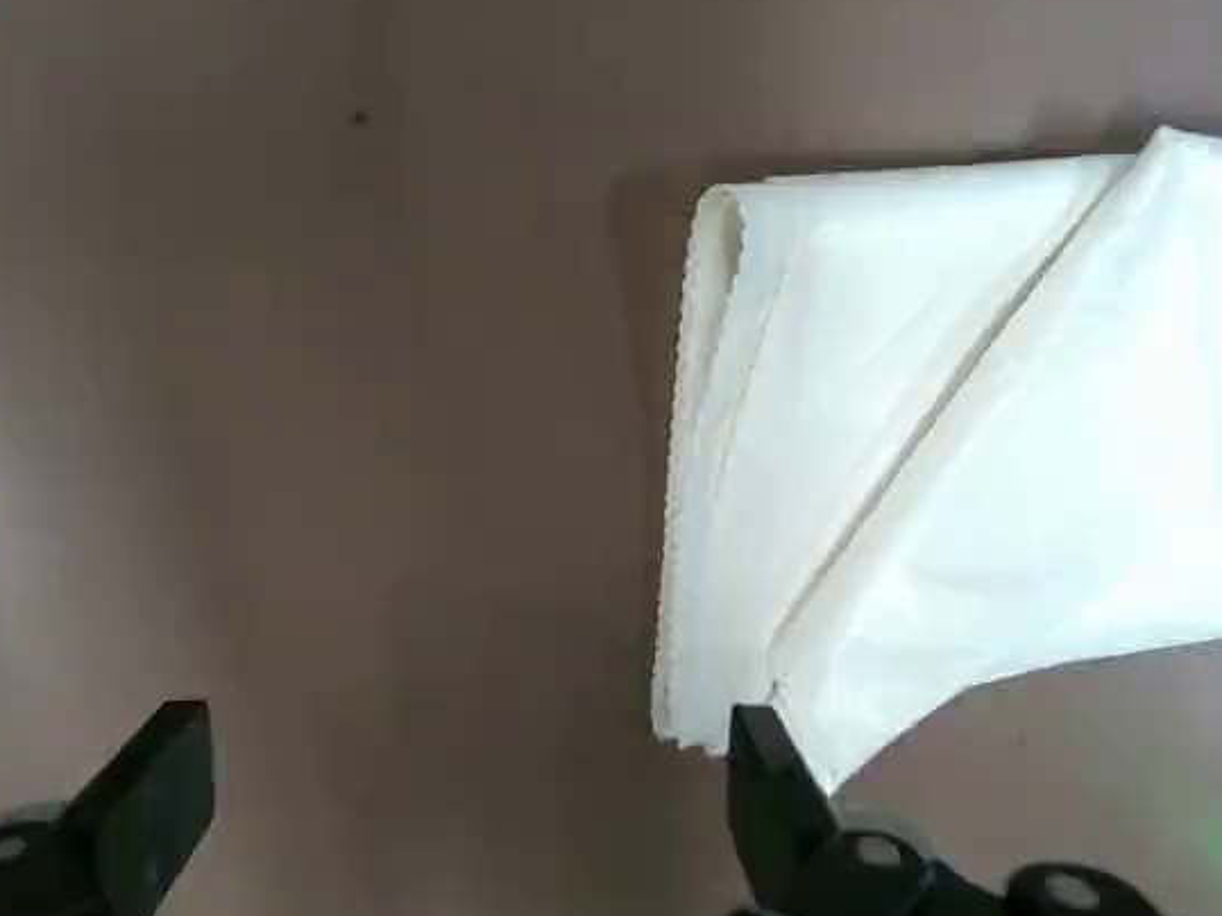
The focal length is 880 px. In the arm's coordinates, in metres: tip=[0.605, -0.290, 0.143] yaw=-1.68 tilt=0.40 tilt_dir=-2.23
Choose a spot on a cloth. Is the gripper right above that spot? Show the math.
Cloth: at (960, 420)
Spot straight below the gripper: (352, 450)
Offset right in the picture: about 0.233 m
Offset up in the picture: about -0.011 m (measured parallel to the ground, though from here the point appears above the landing spot)
Picture right, in the arm's axes = (cos(yaw), sin(yaw)) = (cos(-1.68), sin(-1.68)) = (-0.109, -0.994)
Picture up, in the arm's axes = (-sin(yaw), cos(yaw)) = (0.994, -0.109)
Move = offset right * picture right + offset up * picture up = 0.233 * (-0.109, -0.994) + (-0.011) * (0.994, -0.109) = (-0.036, -0.230) m
Target = tip + move = (0.605, -0.290) + (-0.036, -0.230) = (0.569, -0.520) m
Length of the move = sqrt((-0.036)^2 + (-0.230)^2) = 0.233 m
Lined up (within 0.02 m)? 0.233 >= 0.02, so no
